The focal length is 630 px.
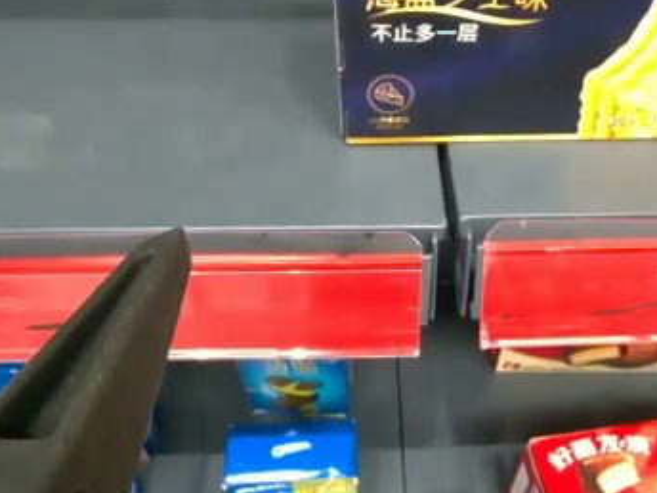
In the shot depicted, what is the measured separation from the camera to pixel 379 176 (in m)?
0.237

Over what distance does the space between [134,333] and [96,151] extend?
178 millimetres

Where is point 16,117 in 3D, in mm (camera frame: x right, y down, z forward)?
(-130, -54, 277)

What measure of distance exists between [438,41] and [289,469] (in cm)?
33.9

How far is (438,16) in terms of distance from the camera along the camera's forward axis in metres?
0.208

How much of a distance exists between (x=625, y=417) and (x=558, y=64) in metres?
0.475

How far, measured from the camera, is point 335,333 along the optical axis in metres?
0.232

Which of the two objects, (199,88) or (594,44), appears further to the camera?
(199,88)

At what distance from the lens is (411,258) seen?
21.6 centimetres

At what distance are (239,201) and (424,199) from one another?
0.223 feet

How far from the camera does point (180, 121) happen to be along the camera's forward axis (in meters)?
0.267

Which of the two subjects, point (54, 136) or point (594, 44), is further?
point (54, 136)

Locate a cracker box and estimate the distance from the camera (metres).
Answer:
[583, 33], 0.209 metres

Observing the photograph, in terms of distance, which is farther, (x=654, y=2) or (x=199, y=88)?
(x=199, y=88)

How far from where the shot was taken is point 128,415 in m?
0.096

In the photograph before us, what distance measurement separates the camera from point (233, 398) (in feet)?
2.013

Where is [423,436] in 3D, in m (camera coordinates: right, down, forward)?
(0.092, 0.183, 0.587)

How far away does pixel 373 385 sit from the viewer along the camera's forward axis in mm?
624
